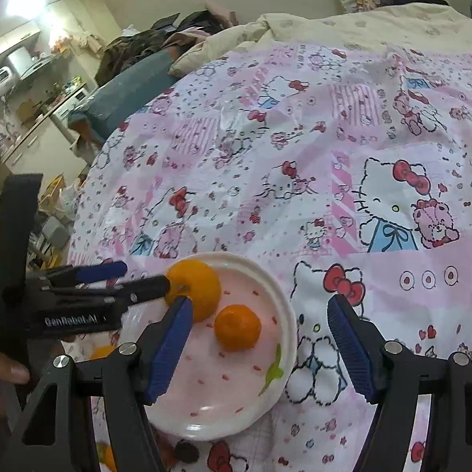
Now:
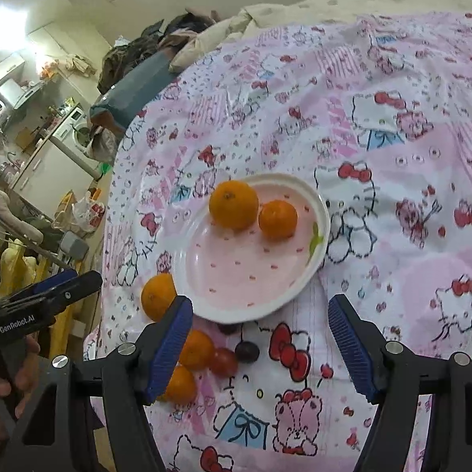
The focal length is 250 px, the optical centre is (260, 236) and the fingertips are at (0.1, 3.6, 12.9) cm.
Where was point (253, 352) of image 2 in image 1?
[193, 453]
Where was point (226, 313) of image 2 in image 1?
[166, 416]
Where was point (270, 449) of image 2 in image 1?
out of view
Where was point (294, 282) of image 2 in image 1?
[242, 410]
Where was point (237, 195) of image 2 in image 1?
[194, 285]
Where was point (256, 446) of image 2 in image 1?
out of view
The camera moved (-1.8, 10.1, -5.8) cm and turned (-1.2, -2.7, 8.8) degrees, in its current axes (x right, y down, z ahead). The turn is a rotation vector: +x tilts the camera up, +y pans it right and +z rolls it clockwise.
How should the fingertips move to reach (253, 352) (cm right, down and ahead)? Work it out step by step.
In image 1: (193, 453)
Lens distortion: too large to triangulate
Depth by eye ≈ 22.5 cm
Right of the camera ≈ -0.7 cm
Down from the camera ≈ 11.4 cm
Offset = (right, down, depth) - fingertips = (-0.7, 11.4, 22.5) - (0.1, 3.6, 12.9) = (-0.8, 7.8, 9.6) cm
Between the fingers? no
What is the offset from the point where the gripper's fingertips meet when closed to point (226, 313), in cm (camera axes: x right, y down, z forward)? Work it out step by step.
In image 1: (166, 416)
Lens distortion: too large to triangulate
Depth by eye ≈ 23.7 cm
Right of the camera ≈ -3.3 cm
Down from the camera ≈ 7.7 cm
Offset = (right, down, depth) - fingertips = (-3.3, 7.7, 23.7) - (0.1, 3.6, 12.9) = (-3.4, 4.1, 10.8) cm
Between the fingers? no
